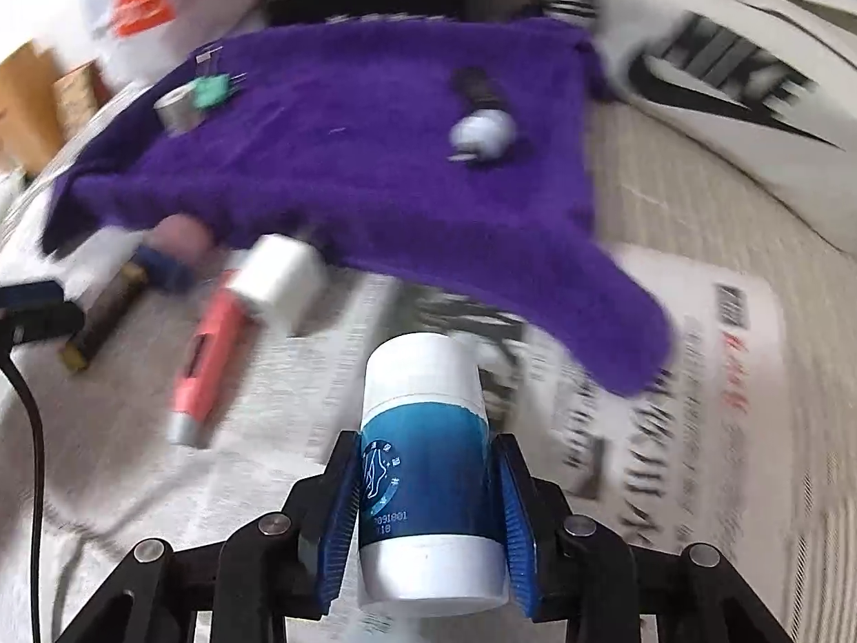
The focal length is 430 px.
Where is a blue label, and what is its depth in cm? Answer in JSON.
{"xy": [425, 475], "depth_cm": 8.9}
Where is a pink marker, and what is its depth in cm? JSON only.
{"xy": [209, 361], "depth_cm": 14.5}
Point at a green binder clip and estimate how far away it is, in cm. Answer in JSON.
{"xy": [211, 92], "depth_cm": 26.5}
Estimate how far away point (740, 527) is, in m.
0.11
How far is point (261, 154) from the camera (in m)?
0.23
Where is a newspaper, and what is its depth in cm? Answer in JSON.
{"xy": [681, 419], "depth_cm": 13.2}
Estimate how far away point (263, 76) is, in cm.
29.0
